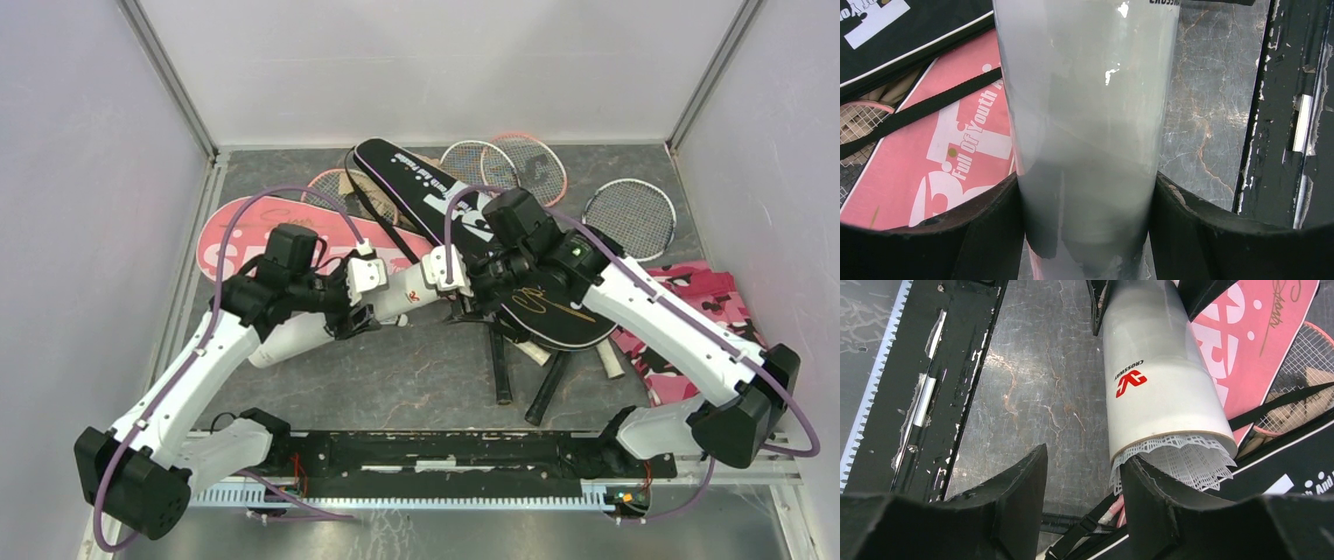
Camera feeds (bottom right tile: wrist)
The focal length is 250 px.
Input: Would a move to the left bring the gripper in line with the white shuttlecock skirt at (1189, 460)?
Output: No
